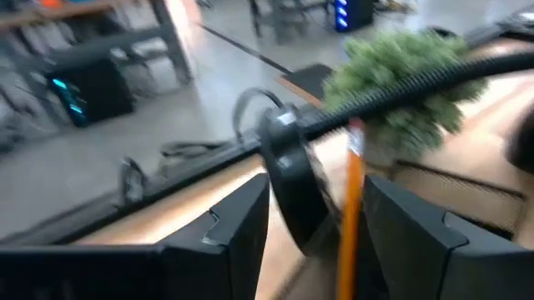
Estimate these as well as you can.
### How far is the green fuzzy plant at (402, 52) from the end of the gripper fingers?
about 21.8 cm

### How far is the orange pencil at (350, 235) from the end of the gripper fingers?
about 9.0 cm

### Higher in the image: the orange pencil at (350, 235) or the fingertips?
the fingertips

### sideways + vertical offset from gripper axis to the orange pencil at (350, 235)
2.4 cm right, then 6.5 cm down

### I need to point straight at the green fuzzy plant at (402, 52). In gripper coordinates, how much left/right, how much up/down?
9.0 cm right, then 3.5 cm up

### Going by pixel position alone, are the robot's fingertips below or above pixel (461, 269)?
above

